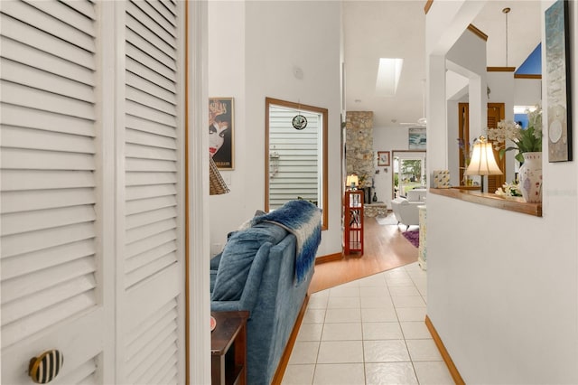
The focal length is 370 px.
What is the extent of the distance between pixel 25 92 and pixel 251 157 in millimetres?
3883

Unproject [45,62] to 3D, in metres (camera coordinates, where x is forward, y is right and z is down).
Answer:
(0.54, -0.36, -0.19)

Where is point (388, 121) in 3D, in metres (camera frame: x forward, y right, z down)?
(12.45, 3.37, -2.40)

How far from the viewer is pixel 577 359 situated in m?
1.02

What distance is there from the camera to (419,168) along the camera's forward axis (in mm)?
13805

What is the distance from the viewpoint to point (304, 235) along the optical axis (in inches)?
98.1

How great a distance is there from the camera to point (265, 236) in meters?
1.99

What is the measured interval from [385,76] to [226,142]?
22.2 ft

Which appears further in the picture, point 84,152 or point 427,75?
point 427,75

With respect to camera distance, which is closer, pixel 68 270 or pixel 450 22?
pixel 68 270

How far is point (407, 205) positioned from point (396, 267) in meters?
3.64

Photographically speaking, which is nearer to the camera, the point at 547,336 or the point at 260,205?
the point at 547,336

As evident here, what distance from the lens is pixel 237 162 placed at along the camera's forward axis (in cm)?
434

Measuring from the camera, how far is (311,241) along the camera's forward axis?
2.76 m

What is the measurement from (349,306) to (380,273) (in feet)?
4.34

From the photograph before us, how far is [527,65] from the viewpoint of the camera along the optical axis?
7.84m

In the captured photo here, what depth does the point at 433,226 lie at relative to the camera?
114 inches

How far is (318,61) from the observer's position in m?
5.07

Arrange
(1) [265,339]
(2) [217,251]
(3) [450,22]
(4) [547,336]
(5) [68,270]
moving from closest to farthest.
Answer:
(5) [68,270] < (4) [547,336] < (1) [265,339] < (3) [450,22] < (2) [217,251]

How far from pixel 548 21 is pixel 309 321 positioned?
9.14 feet

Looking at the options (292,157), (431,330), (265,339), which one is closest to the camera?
(265,339)

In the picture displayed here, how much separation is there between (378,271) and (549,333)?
378 cm

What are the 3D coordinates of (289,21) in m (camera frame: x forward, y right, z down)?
(4.70, 0.01, -2.18)
